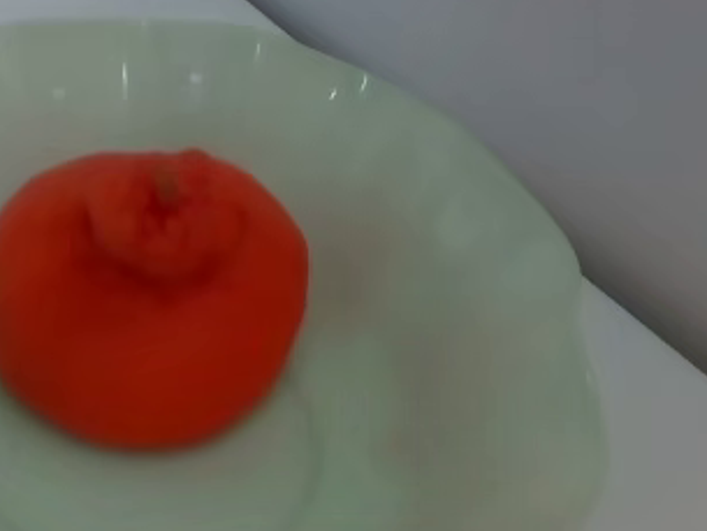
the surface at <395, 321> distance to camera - 0.39 meters
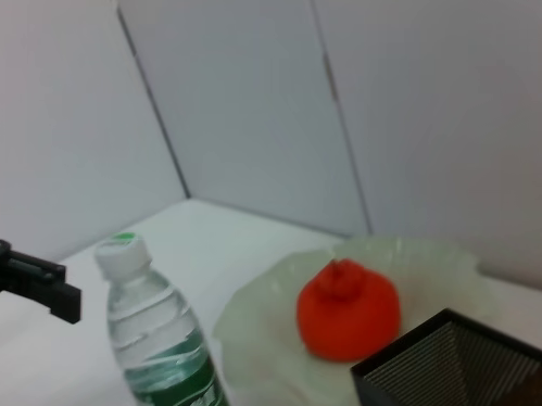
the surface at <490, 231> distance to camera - 0.58 meters
